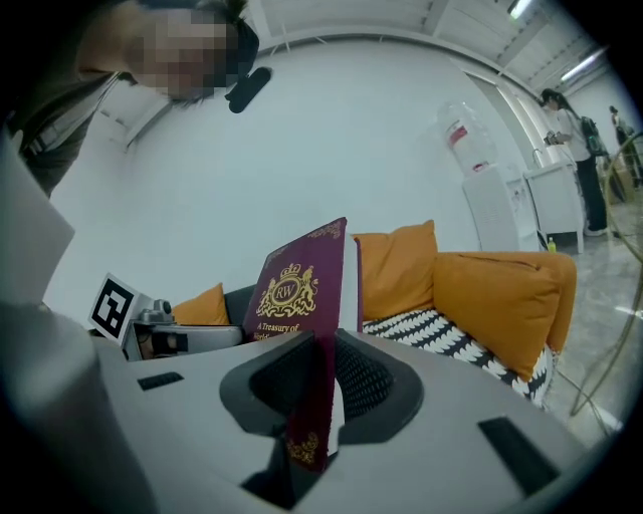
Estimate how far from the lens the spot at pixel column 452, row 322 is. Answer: Roughly 30.7 centimetres from the viewpoint.
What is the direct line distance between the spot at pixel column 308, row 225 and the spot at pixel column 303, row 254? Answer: I'd say 63.8 centimetres.
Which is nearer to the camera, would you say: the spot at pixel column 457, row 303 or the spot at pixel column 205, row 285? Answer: The spot at pixel column 457, row 303 is closest.
